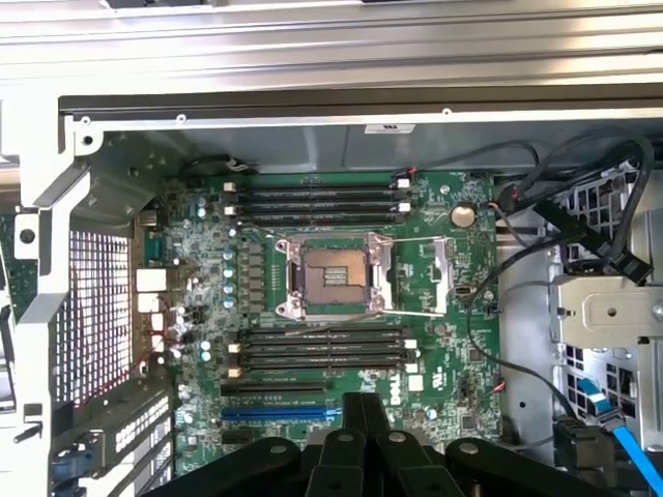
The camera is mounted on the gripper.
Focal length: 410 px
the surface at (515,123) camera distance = 22.9 centimetres
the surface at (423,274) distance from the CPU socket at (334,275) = 7.8 centimetres
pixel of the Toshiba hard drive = no Toshiba hard drive in this image
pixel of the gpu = not in this picture
